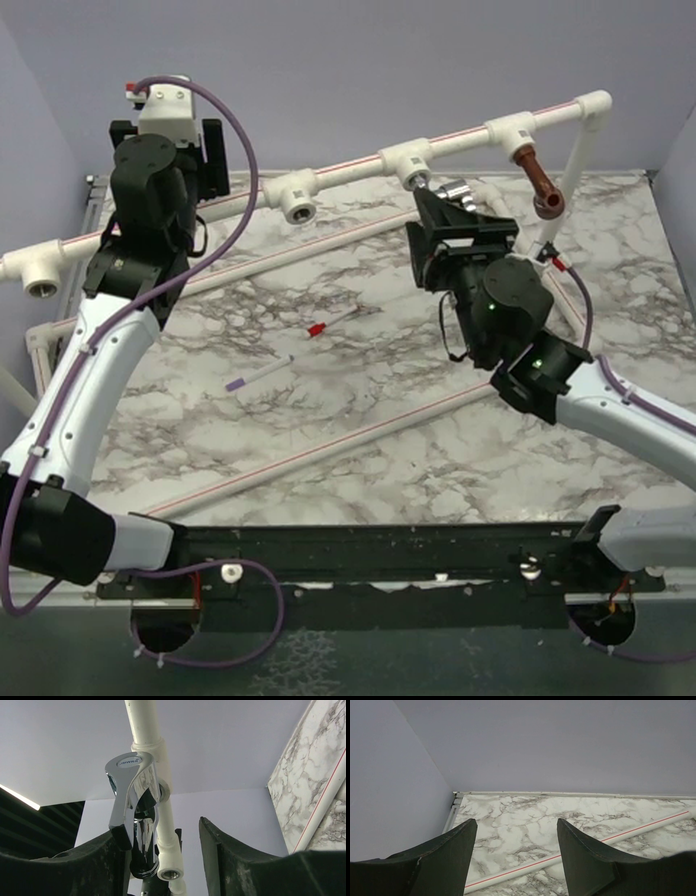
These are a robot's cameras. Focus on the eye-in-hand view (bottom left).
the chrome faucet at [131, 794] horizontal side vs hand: Left
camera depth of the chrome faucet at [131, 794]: 8 cm
